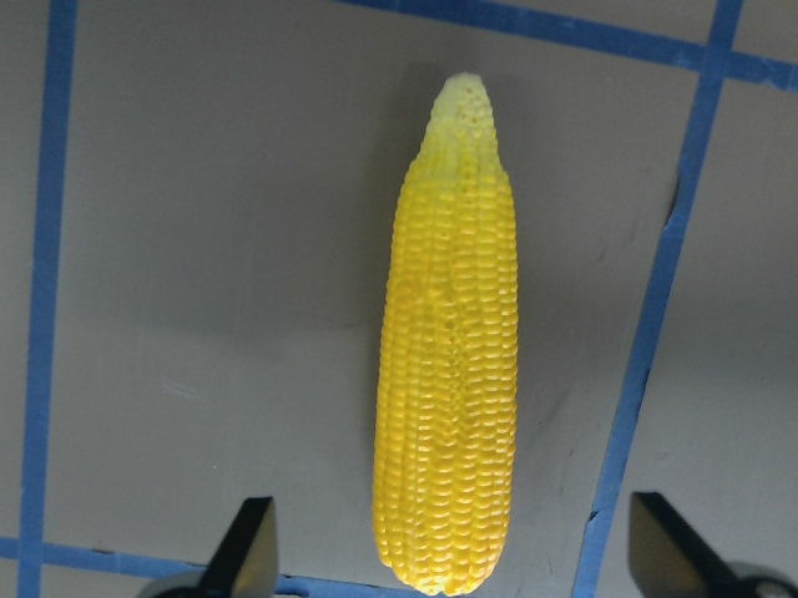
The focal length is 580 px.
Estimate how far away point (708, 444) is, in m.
0.244
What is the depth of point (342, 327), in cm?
22.9
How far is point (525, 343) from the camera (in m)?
0.233
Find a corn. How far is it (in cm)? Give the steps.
Pixel: (444, 445)
Edge pixels: (383, 331), (516, 337)
Apparent size = √((516 − 383)² + (337 − 331)²) = 133 px
Physical size ≈ 4.6 cm
Depth = focal length × physical size ÷ apparent size = 580 × 4.6 ÷ 133 = 20.1 cm
